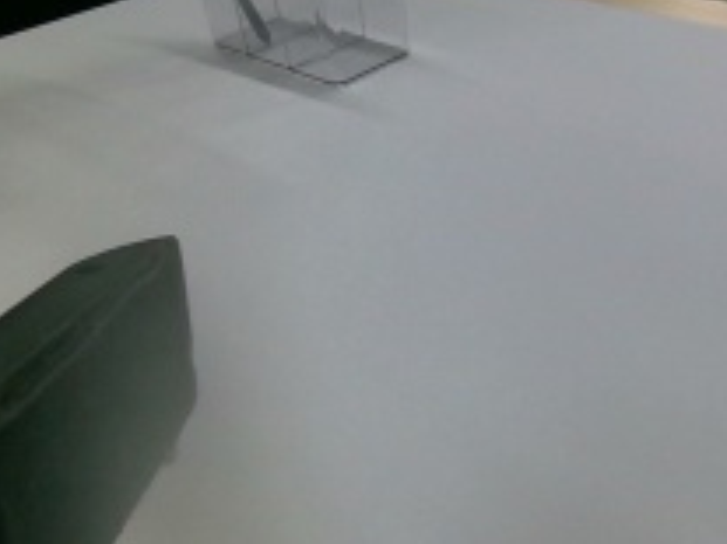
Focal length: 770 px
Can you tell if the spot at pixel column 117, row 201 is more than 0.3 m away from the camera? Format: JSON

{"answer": true}

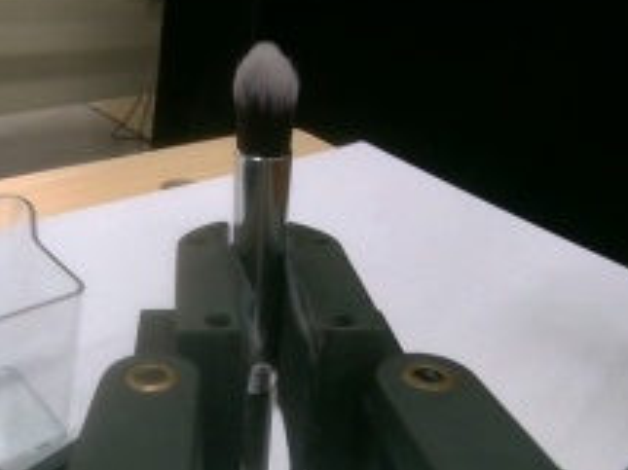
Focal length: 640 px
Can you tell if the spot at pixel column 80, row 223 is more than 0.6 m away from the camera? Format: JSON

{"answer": false}

